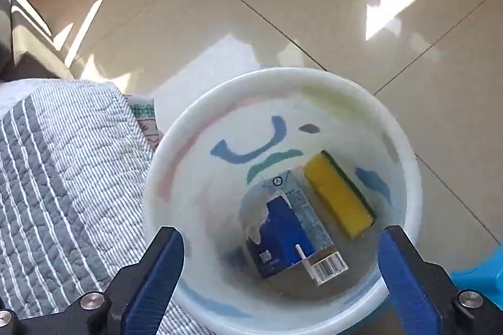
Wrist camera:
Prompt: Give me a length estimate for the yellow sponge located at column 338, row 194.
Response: About 9.1 centimetres, I think.

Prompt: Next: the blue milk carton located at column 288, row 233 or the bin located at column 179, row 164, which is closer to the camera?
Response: The bin, I think.

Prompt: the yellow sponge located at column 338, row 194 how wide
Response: Just about 3.6 centimetres.

